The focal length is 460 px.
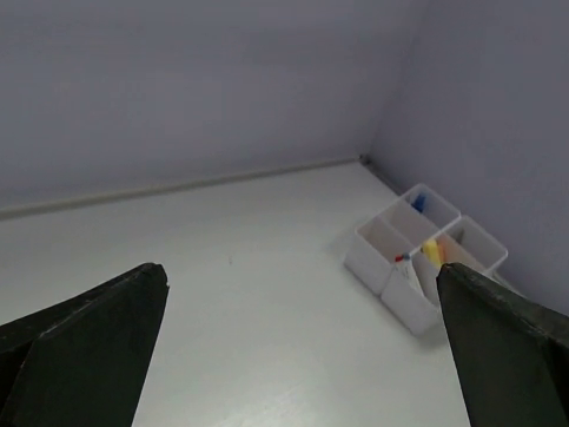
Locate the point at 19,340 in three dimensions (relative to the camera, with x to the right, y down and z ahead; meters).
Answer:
(-0.049, 0.024, 0.088)

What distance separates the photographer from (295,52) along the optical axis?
0.831 meters

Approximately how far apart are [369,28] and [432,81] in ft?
0.609

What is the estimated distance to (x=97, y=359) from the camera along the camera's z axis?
4.30 inches

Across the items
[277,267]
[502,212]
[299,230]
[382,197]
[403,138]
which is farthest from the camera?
[403,138]

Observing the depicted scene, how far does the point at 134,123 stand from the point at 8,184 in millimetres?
198

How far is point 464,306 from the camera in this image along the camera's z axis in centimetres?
12.3

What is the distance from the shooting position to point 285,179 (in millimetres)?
954

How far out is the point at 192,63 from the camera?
2.410ft

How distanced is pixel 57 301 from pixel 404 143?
2.562 ft

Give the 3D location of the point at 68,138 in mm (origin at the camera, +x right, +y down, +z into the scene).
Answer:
(-316, -110, 702)

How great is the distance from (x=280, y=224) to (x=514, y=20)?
1.834ft

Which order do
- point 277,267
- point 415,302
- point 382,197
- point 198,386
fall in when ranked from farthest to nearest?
point 382,197 → point 277,267 → point 415,302 → point 198,386

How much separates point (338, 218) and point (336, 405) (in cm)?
39.7

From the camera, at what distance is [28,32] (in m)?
0.586

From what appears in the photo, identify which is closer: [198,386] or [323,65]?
[198,386]

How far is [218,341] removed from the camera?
0.604 m

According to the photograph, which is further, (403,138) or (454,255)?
(403,138)

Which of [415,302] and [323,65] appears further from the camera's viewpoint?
[323,65]

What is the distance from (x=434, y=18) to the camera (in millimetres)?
936

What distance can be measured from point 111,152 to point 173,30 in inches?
8.51

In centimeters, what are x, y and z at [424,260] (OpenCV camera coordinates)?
(21.8, 7.2, 70.1)

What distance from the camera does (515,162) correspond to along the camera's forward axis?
2.786 feet
